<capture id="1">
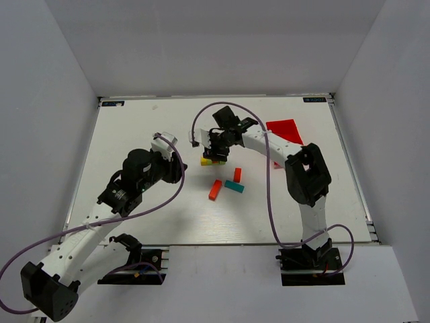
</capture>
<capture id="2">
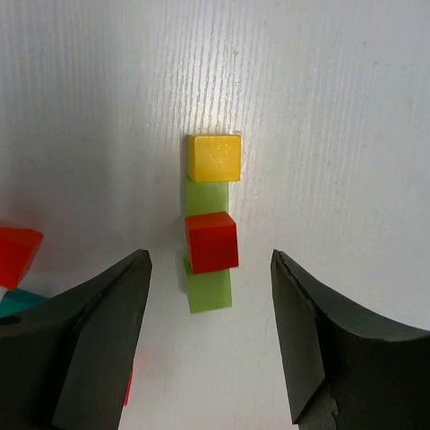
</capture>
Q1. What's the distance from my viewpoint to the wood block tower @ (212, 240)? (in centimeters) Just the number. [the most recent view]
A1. 18.2

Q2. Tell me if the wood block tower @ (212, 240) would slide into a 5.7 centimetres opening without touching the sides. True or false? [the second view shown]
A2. True.

